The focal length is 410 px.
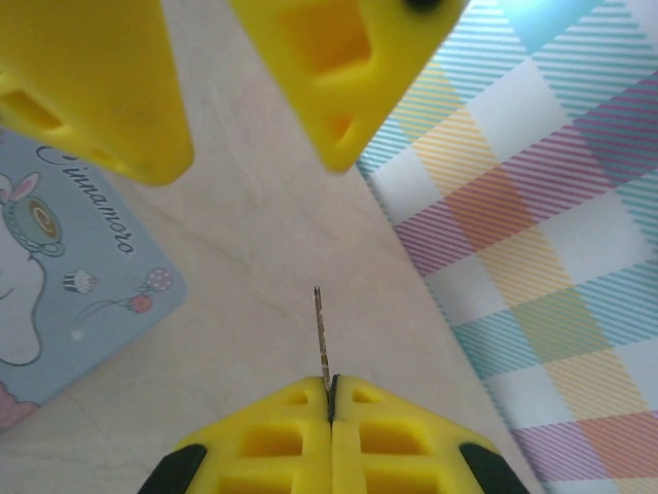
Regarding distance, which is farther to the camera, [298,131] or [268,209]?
[298,131]

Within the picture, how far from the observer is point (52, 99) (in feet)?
0.231

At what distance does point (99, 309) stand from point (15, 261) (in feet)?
0.152

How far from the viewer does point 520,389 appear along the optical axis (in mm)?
573

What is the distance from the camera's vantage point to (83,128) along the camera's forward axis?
0.076 metres

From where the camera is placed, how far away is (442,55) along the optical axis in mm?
506

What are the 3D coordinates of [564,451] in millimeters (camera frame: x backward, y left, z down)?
(-561, -338, 284)

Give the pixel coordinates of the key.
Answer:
(321, 329)

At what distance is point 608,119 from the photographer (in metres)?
0.430

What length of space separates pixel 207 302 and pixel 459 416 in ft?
1.171

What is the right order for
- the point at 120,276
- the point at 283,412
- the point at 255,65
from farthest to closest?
the point at 255,65 > the point at 120,276 > the point at 283,412

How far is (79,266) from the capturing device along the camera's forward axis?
0.226 m

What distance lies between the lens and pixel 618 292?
0.469m

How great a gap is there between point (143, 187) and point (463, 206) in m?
0.396

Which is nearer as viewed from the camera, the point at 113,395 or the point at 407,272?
the point at 113,395

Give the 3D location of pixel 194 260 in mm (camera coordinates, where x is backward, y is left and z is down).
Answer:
(-360, 115, 11)

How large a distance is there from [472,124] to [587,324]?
0.289 m

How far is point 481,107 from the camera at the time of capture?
498 millimetres
